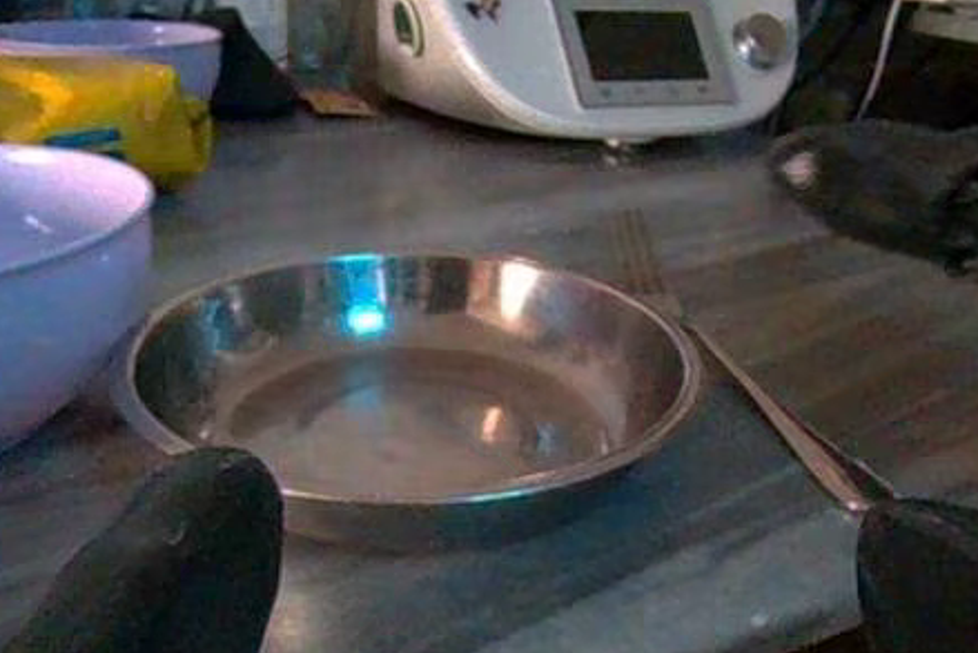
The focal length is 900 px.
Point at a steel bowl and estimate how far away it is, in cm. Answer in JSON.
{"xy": [428, 400], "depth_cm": 28.0}
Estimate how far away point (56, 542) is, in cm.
21.8
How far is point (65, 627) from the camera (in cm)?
6.5
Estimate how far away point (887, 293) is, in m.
0.40
